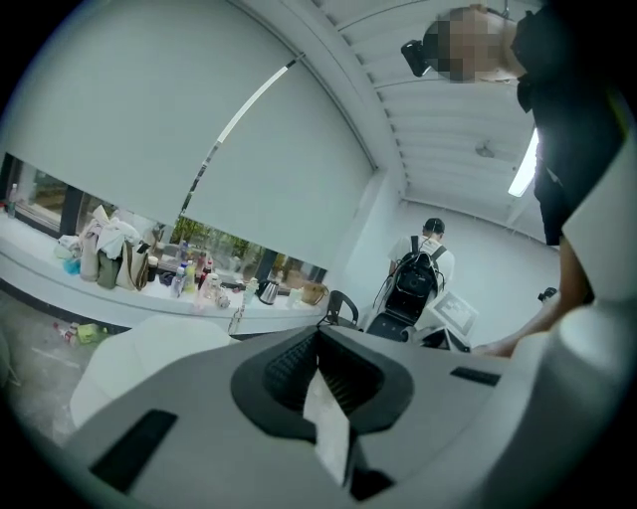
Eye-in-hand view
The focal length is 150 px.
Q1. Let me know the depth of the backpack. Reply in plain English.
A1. Seen from the camera, the backpack lies at a depth of 0.89 metres.

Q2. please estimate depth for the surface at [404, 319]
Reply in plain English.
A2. The distance from the camera to the surface at [404, 319] comes out to 0.89 metres.

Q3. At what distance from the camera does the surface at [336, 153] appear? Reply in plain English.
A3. The z-distance from the camera to the surface at [336, 153] is 1.52 metres.

